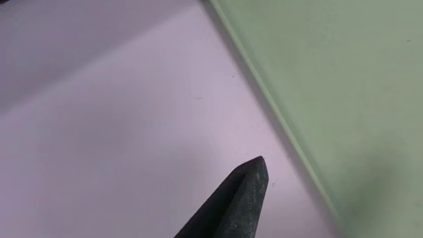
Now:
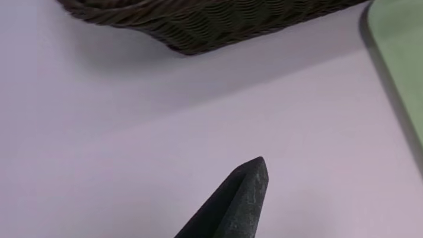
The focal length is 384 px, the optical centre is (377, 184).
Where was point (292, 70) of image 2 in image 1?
[83, 62]
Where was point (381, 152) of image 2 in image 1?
hidden
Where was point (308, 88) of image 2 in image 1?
[117, 90]
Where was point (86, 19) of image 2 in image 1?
out of view
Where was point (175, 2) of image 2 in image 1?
out of view
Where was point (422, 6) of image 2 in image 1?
out of view
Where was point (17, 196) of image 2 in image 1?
out of view
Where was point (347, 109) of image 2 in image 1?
[189, 119]
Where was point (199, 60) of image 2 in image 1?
out of view
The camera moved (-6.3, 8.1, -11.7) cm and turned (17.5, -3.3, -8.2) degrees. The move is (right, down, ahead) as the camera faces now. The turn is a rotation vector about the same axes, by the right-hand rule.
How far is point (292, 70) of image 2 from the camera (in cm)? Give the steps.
In image 1: (83, 62)
Lens distortion: too large to triangulate
Depth ≈ 34.3 cm
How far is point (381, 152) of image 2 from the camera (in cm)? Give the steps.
In image 1: hidden, so can't triangulate
Depth ≈ 32.1 cm
